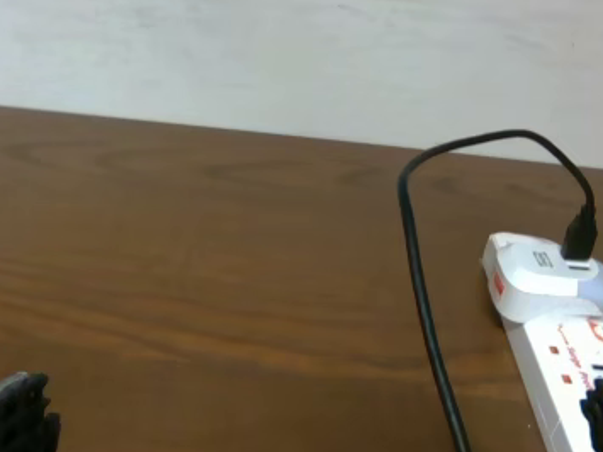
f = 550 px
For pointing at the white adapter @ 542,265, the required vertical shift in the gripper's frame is down.
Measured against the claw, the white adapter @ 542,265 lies right.
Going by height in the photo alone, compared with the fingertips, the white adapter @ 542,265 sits higher.
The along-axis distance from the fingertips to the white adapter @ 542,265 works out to 22.2 centimetres.
